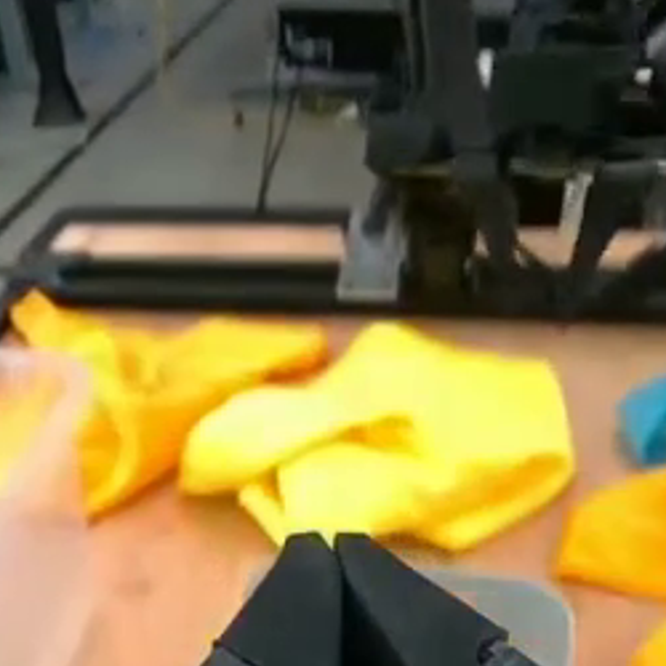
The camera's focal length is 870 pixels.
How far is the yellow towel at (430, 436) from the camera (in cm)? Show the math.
True size ≈ 22.8 cm
Edges: (195, 426), (567, 443)
Size in the image = √((567 − 195)² + (443 − 426)²) = 372 px
Distance from the camera = focal length × true size / size in the image = 870 × 22.8 / 372 = 53.3 cm
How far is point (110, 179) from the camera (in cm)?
347.3
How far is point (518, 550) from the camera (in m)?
0.501
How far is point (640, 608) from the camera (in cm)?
46.0
